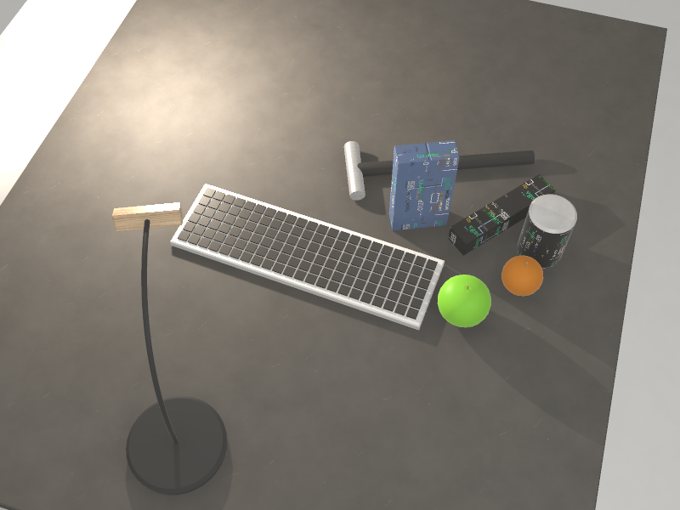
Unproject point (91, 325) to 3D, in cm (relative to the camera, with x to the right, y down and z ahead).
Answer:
(-39.0, 11.0, 127.3)

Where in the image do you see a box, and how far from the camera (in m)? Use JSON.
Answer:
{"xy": [422, 184], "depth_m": 1.264}

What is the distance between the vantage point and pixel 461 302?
1.211 meters

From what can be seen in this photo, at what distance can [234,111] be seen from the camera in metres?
1.508

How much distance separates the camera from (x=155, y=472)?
1130mm

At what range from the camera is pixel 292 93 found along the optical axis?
5.028 feet

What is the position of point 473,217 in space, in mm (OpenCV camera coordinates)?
(220, -62, 1334)

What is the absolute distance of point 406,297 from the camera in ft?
4.188

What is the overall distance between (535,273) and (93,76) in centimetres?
91.0

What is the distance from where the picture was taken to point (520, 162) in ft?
4.662

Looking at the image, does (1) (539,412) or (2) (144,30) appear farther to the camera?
(2) (144,30)

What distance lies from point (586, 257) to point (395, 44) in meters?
0.577

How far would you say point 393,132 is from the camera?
148.0 cm

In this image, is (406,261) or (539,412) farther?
(406,261)

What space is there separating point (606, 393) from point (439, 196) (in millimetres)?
392

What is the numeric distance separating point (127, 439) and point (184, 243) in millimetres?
336

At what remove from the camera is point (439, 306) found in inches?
48.77
